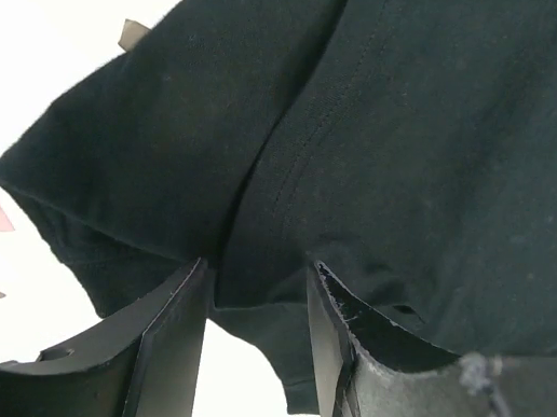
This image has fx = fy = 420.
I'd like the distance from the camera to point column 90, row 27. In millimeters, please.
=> around 122 mm
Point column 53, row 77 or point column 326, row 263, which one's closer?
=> point column 53, row 77
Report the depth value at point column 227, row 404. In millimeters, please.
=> around 220 mm
